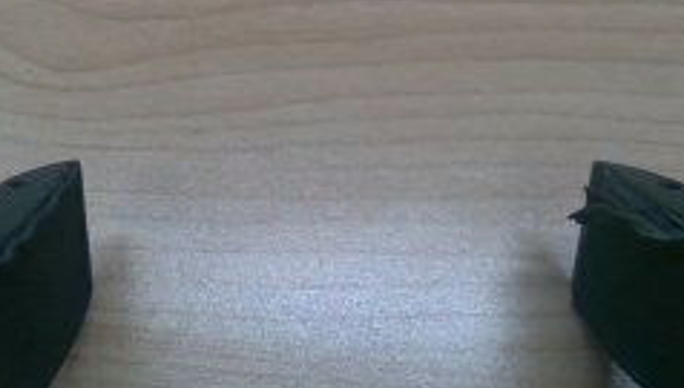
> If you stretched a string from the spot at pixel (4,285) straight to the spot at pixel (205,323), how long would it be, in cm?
4.1 centimeters
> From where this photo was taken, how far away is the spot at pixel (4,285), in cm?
6.4 centimeters
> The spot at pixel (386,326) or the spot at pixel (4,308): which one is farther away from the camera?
The spot at pixel (386,326)
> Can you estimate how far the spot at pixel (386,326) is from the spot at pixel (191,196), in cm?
4.0 centimeters
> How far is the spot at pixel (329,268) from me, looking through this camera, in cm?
10.7 centimeters
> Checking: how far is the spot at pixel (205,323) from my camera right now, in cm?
10.1 centimeters
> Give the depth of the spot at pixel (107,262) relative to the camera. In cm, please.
10.4 centimeters
